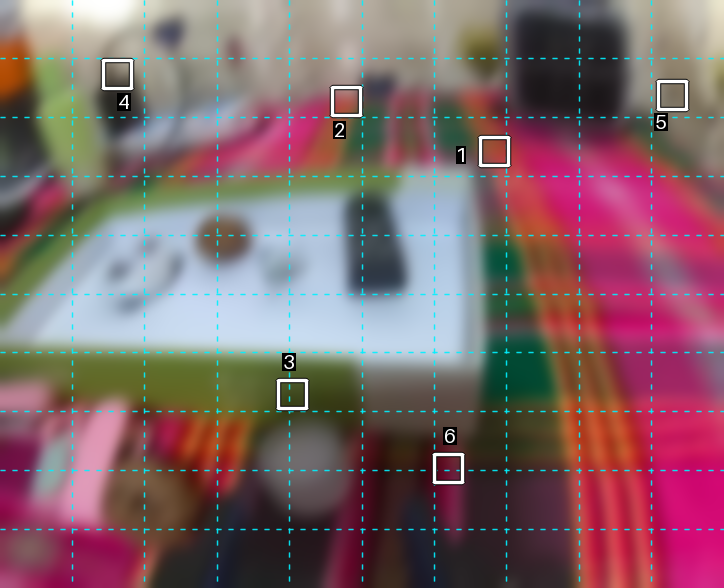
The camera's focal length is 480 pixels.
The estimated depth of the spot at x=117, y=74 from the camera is 57.5 centimeters.
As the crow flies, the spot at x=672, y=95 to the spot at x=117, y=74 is 74.9 centimeters.
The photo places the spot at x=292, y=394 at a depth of 15.1 centimeters.
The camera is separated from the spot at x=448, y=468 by 14.4 centimeters.
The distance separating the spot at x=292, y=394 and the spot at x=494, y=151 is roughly 28.2 centimeters.
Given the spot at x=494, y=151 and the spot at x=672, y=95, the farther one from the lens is the spot at x=672, y=95.
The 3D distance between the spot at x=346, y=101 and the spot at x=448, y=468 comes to 47.3 centimeters.
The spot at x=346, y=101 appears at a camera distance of 52.4 centimeters.
